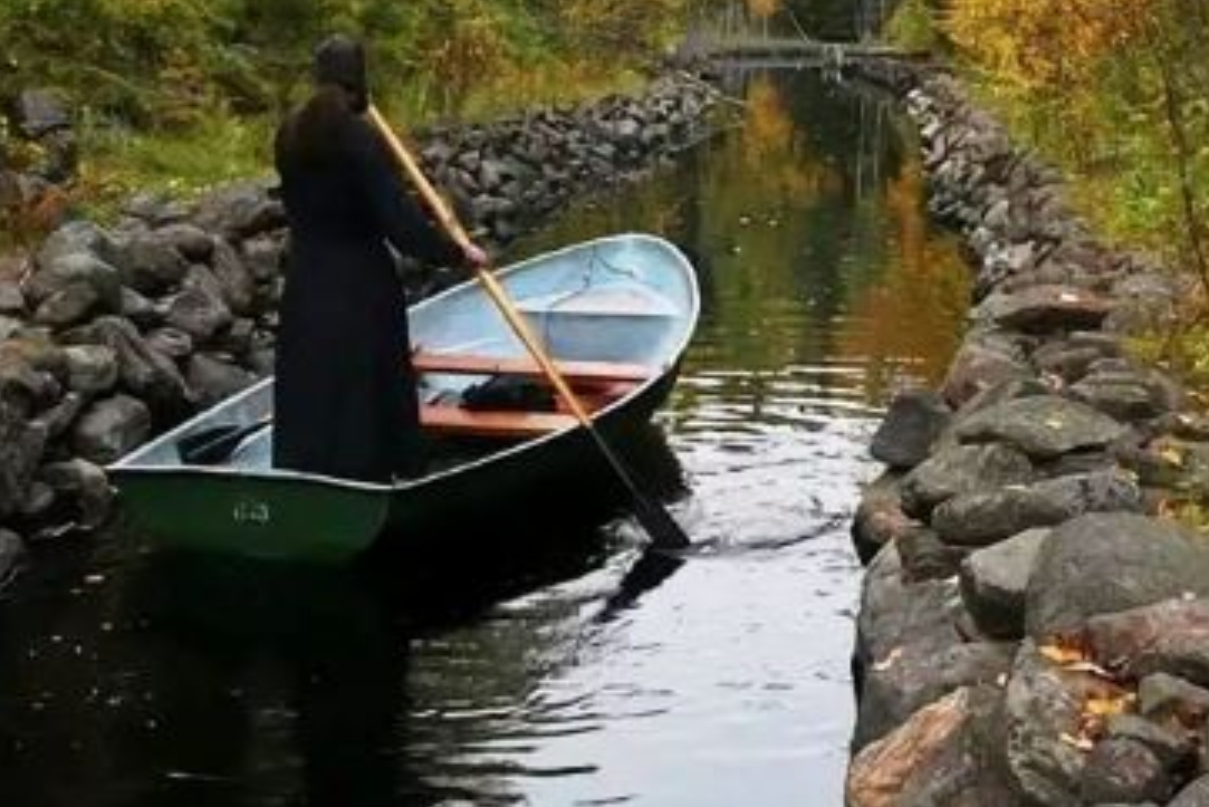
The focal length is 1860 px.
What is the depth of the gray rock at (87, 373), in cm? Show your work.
Edges: (65, 370), (120, 370)
Real span ≈ 30.0 cm
Span in the image = 120 - 65 = 55 px
Distance from the camera = focal length × real span / span in the image = 1860 × 30.0 / 55 = 1014.5 cm
